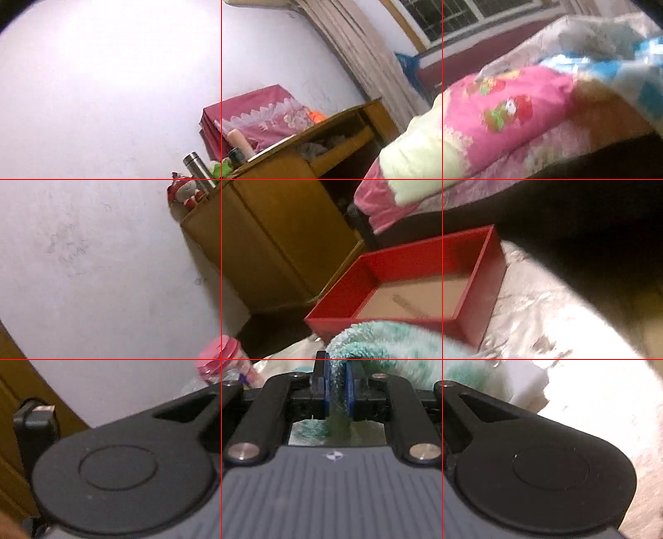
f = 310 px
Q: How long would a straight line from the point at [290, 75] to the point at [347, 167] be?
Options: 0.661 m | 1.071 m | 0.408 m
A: 1.071 m
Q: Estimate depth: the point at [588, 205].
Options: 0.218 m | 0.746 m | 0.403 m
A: 0.403 m
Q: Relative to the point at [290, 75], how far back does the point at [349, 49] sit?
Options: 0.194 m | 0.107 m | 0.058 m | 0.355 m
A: 0.355 m
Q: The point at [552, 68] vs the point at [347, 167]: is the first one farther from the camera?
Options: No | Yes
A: No
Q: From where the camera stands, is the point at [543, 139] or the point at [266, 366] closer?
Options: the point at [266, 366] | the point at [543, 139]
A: the point at [543, 139]
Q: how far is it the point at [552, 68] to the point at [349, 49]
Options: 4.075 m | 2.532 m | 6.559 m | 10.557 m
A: 2.532 m
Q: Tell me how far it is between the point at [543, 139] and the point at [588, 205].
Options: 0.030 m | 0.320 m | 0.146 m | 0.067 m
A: 0.146 m
